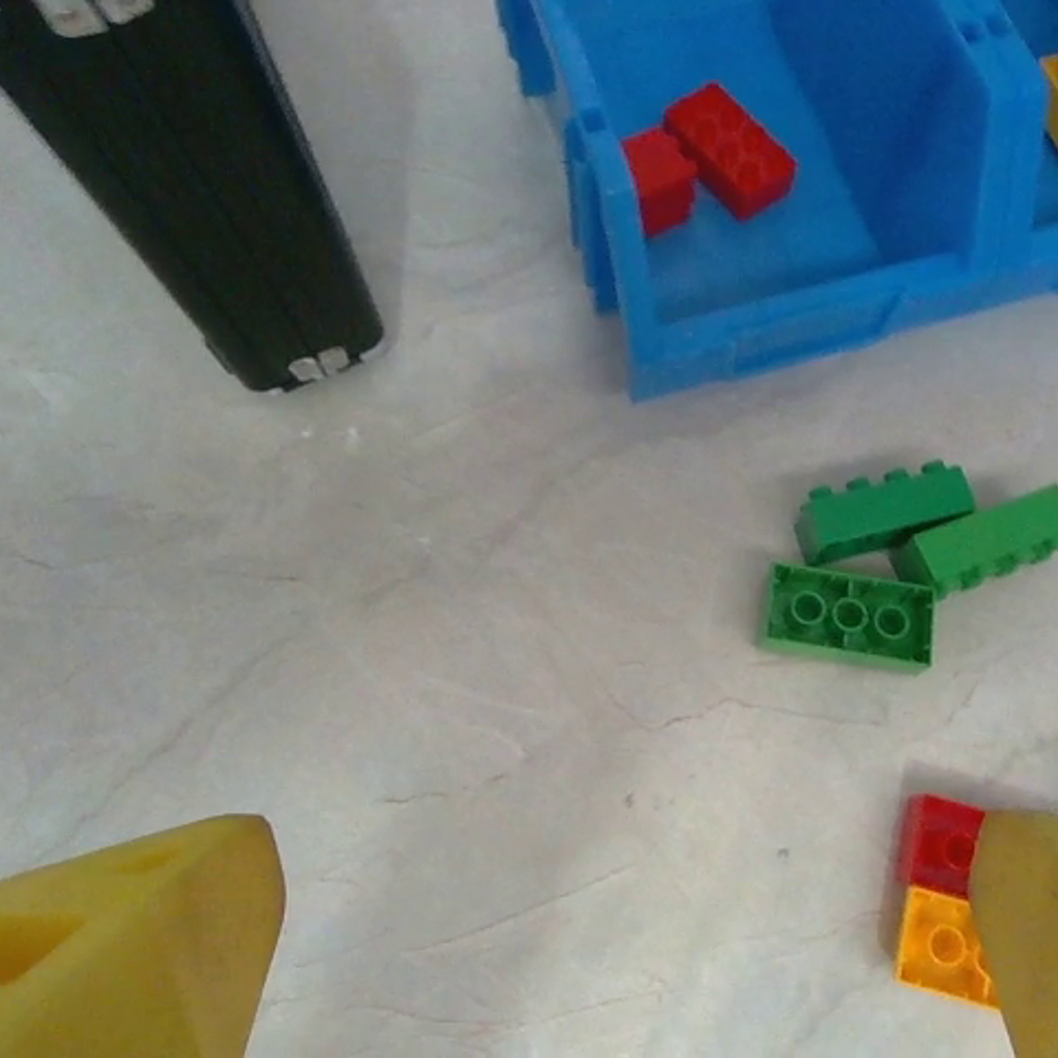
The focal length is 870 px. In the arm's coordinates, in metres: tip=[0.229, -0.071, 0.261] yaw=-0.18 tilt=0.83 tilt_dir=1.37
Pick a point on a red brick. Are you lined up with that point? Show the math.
Red brick: pixel (940, 843)
Where the gripper would land, going straight down: (610, 870)
Error right in the picture ≈ 0.117 m
Error up in the picture ≈ 0.007 m
Picture right, in the arm's axes = (cos(yaw), sin(yaw)) = (cos(-0.18), sin(-0.18)) = (0.984, -0.179)
Picture up, in the arm's axes = (-sin(yaw), cos(yaw)) = (0.179, 0.984)
Move = error right × picture right + error up × picture up = 0.117 × (0.984, -0.179) + 0.007 × (0.179, 0.984) = (0.116, -0.014) m
New position = tip + move = (0.229, -0.071) + (0.116, -0.014) = (0.345, -0.085) m
Length of the move = √(0.116² + (-0.014)²) = 0.117 m
Lined up (within 0.02 m)? 0.117 ≥ 0.02, so no
